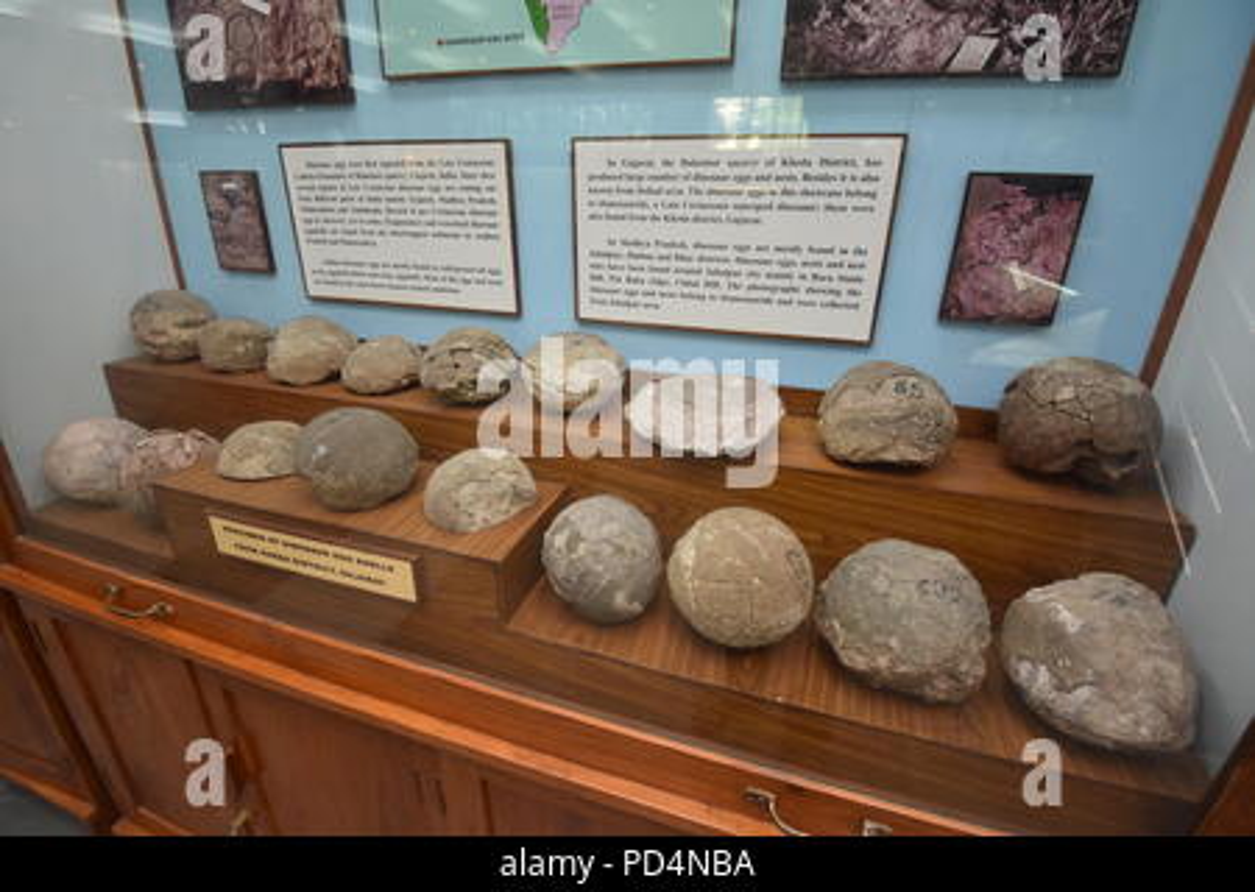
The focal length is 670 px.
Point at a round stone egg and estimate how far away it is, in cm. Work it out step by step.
Pixel: (1103, 664)
Opposite edges: (1013, 603), (1195, 728)
Size in the image = sqrt((1195 - 1013)^2 + (728 - 603)^2) = 221 px
Actual size: about 18.9 cm
Distance = focal length * actual size / size in the image = 670 * 18.9 / 221 = 57.3 cm
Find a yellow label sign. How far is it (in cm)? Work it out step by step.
Pixel: (316, 558)
Opposite edges: (210, 528), (416, 589)
Size in the image = sqrt((416 - 210)^2 + (589 - 528)^2) = 215 px
Actual size: about 24.1 cm
Distance = focal length * actual size / size in the image = 670 * 24.1 / 215 = 75.1 cm
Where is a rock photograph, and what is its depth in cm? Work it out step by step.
Pixel: (1013, 246)
Opposite edges: (977, 319), (1052, 177)
Size in the image = sqrt((1052 - 977)^2 + (319 - 177)^2) = 161 px
Actual size: about 17.5 cm
Distance = focal length * actual size / size in the image = 670 * 17.5 / 161 = 72.8 cm
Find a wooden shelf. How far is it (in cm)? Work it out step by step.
Pixel: (843, 692)
Opposite edges: (520, 609), (1206, 781)
Size in the image = sqrt((1206 - 520)^2 + (781 - 609)^2) = 707 px
Actual size: about 68.9 cm
Distance = focal length * actual size / size in the image = 670 * 68.9 / 707 = 65.3 cm
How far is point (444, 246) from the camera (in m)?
0.96
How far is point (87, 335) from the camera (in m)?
1.03
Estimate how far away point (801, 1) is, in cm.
71.8
